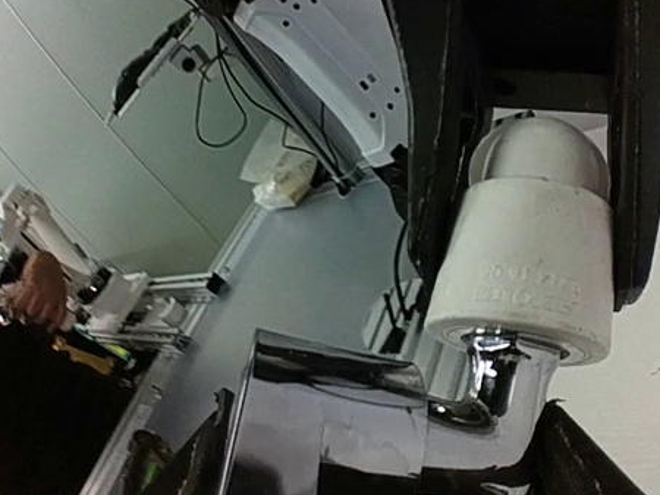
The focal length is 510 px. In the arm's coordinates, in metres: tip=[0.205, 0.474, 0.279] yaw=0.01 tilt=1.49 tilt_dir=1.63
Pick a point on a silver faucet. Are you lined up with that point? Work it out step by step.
Silver faucet: at (339, 434)
Where the gripper would land if lowered straight down: (396, 434)
Gap right in the image ≈ 0.004 m
Gap up in the image ≈ -0.013 m
Image right, in the arm's axes = (cos(yaw), sin(yaw)) = (cos(0.01), sin(0.01)) = (1.000, 0.010)
Image up, in the arm's axes = (-sin(yaw), cos(yaw)) = (-0.010, 1.000)
Move = gap right * image right + gap up * image up = 0.004 * (1.000, 0.010) + (-0.013) * (-0.010, 1.000) = (0.004, -0.013) m
Goal = tip + move = (0.205, 0.474) + (0.004, -0.013) = (0.209, 0.461) m
Length of the move = sqrt(0.004^2 + (-0.013)^2) = 0.014 m
Lined up (within 0.02 m)? 0.014 < 0.02, so yes
